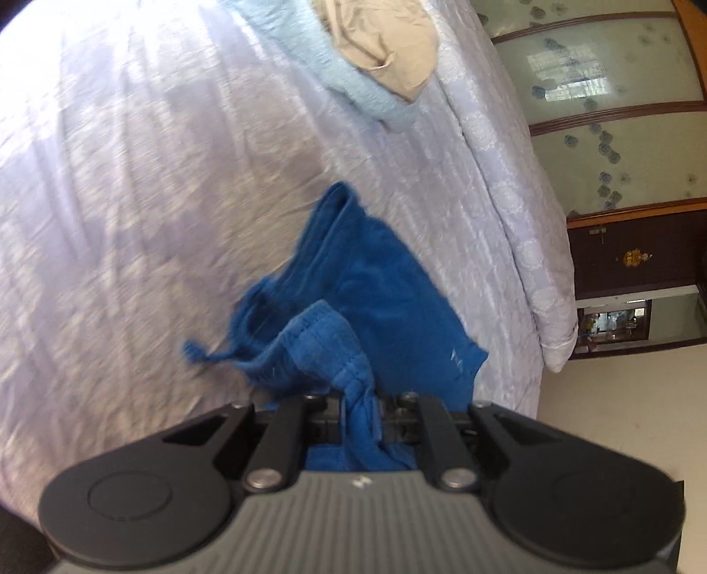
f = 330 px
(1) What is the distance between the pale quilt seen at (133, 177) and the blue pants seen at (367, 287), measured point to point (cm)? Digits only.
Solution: 21.1
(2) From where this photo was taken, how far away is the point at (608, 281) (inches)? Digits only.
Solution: 81.1
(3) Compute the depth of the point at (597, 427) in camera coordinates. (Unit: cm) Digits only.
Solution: 144.6
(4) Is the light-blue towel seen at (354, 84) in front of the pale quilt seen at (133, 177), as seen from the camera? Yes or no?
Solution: no
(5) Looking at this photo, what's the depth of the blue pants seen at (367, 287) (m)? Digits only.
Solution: 0.296
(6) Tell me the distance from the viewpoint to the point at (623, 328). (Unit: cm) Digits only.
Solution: 362.4
